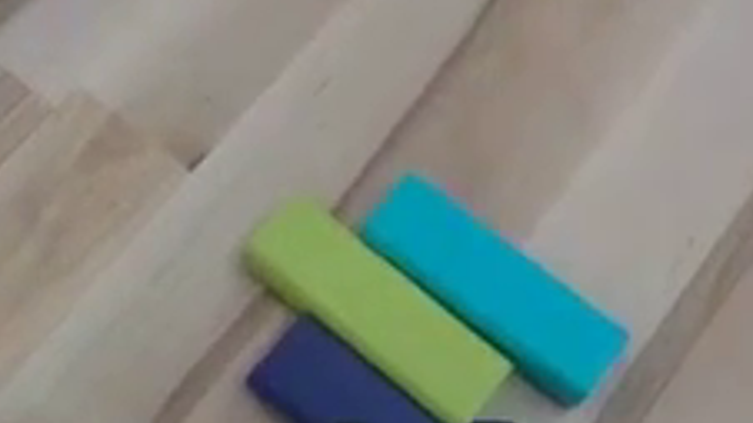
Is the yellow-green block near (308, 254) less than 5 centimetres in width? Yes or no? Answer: Yes.
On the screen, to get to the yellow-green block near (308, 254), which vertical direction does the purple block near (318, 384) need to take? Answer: Up.
